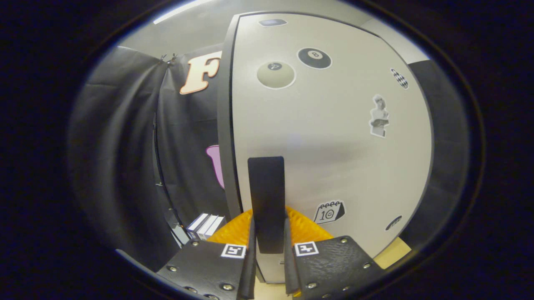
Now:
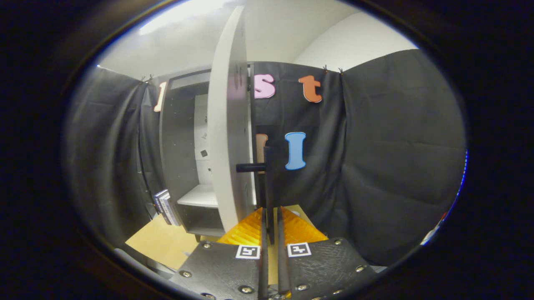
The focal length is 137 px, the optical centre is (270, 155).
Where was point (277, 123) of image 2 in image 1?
hidden
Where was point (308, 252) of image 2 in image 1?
on the gripper
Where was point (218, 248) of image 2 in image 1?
on the gripper
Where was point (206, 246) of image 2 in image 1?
on the gripper
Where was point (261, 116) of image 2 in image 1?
hidden
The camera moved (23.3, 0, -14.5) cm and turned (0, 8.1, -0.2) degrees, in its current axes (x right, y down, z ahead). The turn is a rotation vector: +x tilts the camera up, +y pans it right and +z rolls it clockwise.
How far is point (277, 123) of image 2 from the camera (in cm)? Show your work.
Same point in image 1: hidden, so can't triangulate
Depth ≈ 73.5 cm
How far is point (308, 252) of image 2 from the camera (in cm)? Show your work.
Same point in image 1: it moves with the camera, so can't triangulate
Depth ≈ 5.9 cm
